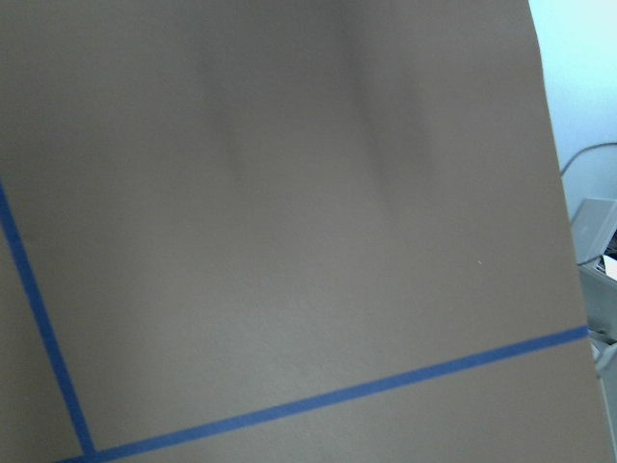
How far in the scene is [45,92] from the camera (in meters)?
0.330

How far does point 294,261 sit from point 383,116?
0.128 metres

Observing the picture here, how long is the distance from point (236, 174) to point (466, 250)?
18.3 centimetres

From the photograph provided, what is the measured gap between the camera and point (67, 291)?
34.2cm

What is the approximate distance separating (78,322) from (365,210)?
23.7cm

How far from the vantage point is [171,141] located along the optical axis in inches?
13.11

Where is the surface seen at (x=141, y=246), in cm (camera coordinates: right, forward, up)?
(-12.8, 33.9, -1.3)

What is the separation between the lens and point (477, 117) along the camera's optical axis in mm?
329

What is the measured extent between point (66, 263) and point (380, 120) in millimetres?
262

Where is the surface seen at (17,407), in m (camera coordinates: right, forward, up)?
(-0.229, 0.348, -0.140)

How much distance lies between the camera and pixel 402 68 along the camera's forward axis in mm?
327

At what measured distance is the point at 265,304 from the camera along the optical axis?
0.341 metres

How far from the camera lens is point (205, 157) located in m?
0.334

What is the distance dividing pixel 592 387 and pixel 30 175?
1.512 ft

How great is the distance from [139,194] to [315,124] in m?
0.143

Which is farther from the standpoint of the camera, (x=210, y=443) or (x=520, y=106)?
(x=210, y=443)

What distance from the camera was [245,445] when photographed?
0.348 metres

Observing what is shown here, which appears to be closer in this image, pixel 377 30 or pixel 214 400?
pixel 377 30

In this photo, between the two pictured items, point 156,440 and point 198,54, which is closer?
point 198,54

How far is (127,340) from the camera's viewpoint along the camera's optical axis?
344 millimetres

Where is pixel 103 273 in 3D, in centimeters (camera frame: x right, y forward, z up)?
(-15.7, 34.1, -3.3)
